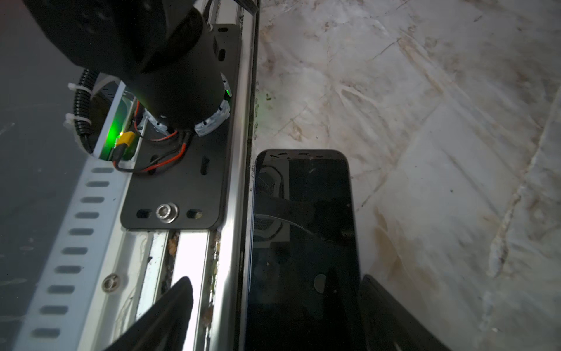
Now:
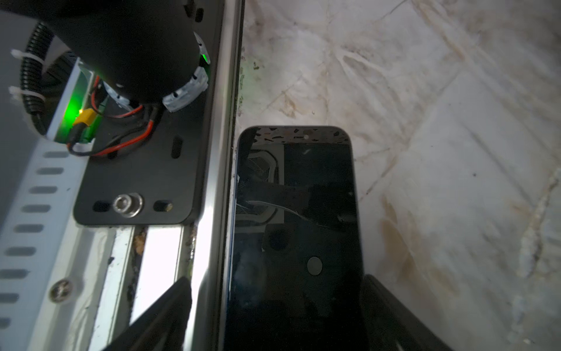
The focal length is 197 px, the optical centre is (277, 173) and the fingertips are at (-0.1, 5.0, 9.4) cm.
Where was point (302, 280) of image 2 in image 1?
[307, 287]
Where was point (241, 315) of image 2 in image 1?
[257, 315]
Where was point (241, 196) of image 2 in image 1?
[257, 208]
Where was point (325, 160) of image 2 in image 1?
[327, 178]
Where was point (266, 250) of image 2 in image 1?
[271, 264]
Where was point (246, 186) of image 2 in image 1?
[257, 200]
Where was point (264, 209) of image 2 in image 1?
[270, 224]
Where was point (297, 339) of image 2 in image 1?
[304, 335]
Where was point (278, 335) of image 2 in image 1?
[288, 331]
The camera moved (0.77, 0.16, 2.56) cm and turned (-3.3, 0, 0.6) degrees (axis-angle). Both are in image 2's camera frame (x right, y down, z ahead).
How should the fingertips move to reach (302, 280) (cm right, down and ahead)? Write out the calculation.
Match in image 1: (307, 287)
Lens distortion: small, but non-square pixels can throw off triangulation
Estimated depth ≈ 10.1 cm
Right of the camera ≈ 1.3 cm
Down from the camera ≈ 5.1 cm
From the fingertips = (right, down, depth) - fingertips = (1.3, 5.1, 10.1) - (-0.1, 5.0, 9.4) = (1.4, 0.1, 0.7) cm
Between the fingers? maybe
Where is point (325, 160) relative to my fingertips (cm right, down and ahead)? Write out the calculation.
Match in image 1: (327, 178)
Lens distortion: small
Corrected for the turn = (327, 178) rotated by (3.3, 0, -0.6) degrees = (327, 166)
Disparity in y = 166 - 160 = 6 px, too small to triangulate
Estimated depth ≈ 11.9 cm
Right of the camera = (x - centre x) * depth / focal length = (325 - 277) * 11.9 / 197 = 2.9 cm
Down from the camera = (y - centre y) * depth / focal length = (160 - 173) * 11.9 / 197 = -0.8 cm
From the fingertips = (right, down, depth) - fingertips = (2.9, -0.8, 11.9) - (-0.1, 5.0, 9.4) = (3.0, -5.8, 2.5) cm
Between the fingers? no
